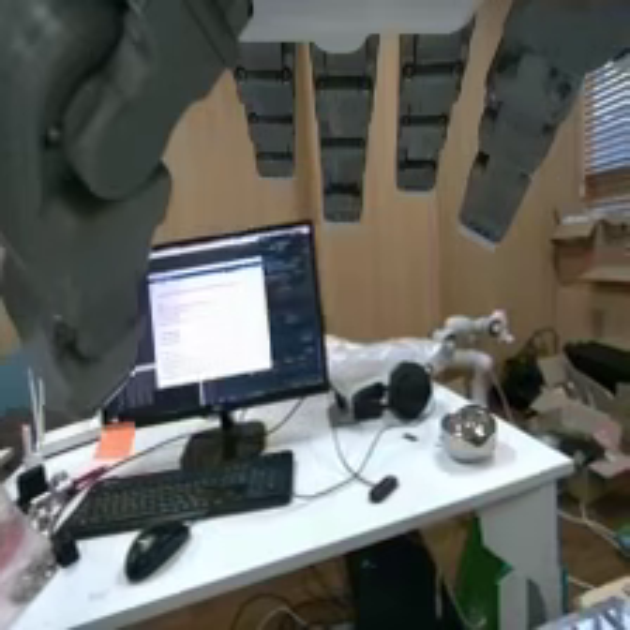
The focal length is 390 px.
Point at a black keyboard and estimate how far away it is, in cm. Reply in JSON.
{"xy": [184, 493], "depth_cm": 77.0}
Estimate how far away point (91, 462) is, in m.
0.99
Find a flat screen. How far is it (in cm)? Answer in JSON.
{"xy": [212, 324], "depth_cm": 93.6}
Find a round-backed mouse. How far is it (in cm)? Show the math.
Position in the image: (158, 549)
Endpoints: (138, 533), (166, 561)
Span in the image = sqrt((166 - 138)^2 + (561 - 533)^2) = 40 px
Physical span ≈ 6.0 cm
Depth = focal length * physical span / span in the image = 390 * 6.0 / 40 = 58.5 cm
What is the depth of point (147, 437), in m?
1.08
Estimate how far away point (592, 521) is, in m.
1.72
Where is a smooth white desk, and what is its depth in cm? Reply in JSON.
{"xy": [316, 541], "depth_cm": 62.2}
